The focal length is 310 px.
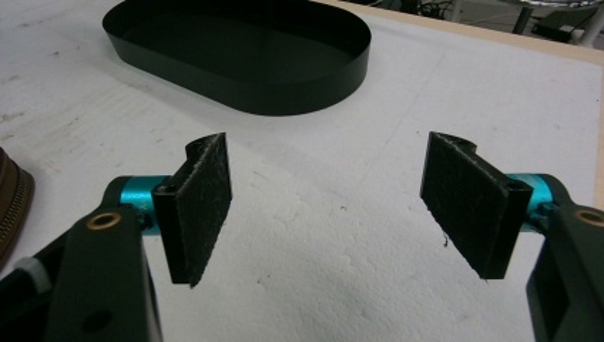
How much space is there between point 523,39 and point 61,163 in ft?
1.42

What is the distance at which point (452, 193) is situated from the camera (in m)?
0.09

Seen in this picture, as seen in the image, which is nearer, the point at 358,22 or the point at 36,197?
the point at 36,197

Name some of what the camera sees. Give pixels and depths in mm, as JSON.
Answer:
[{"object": "black tray", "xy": [244, 49], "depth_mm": 322}]

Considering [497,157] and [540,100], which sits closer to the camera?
[497,157]

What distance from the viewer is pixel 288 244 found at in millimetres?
168

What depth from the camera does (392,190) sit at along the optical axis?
18.8 centimetres

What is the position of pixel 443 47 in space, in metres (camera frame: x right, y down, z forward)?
(0.142, -0.123, 0.304)

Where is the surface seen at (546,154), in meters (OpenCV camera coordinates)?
(0.160, -0.011, 0.200)

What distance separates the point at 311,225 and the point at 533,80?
234 mm

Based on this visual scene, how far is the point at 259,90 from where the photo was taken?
229mm

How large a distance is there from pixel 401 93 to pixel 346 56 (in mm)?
76

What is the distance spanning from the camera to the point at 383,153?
0.690 feet

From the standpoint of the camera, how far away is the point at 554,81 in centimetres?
25.5

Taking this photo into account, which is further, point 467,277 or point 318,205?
point 318,205

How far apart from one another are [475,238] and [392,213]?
0.308 feet

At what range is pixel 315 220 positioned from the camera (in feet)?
0.58

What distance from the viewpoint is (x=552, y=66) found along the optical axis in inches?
10.67
